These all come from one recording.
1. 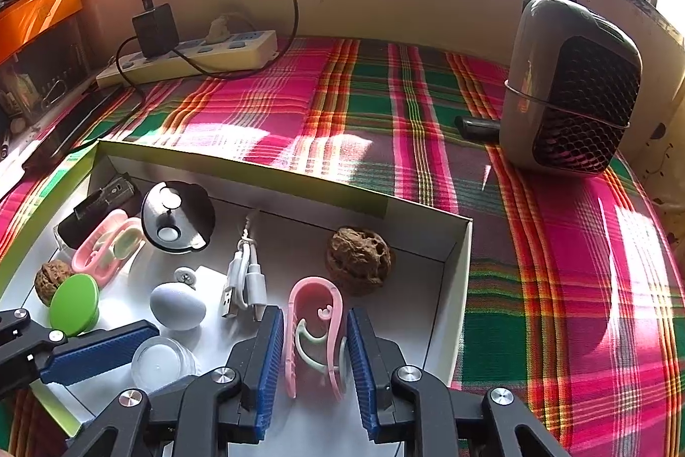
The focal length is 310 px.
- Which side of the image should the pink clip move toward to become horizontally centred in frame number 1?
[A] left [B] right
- B
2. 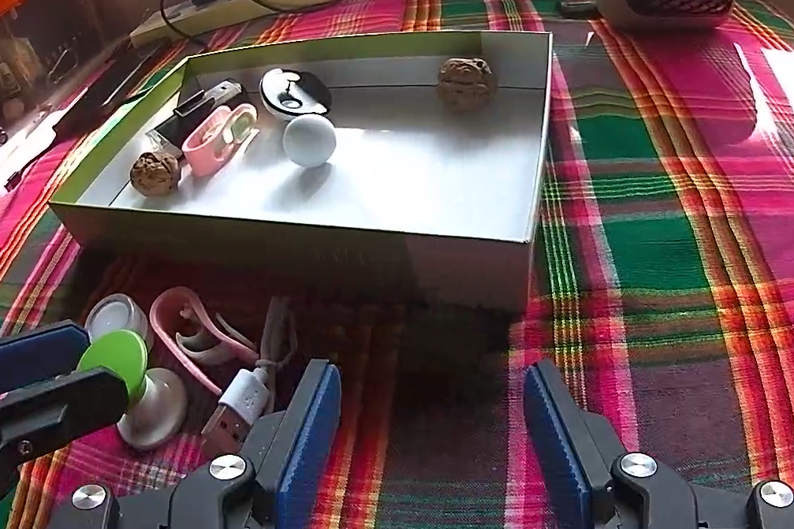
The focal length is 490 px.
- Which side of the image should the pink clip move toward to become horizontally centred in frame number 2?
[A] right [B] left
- A
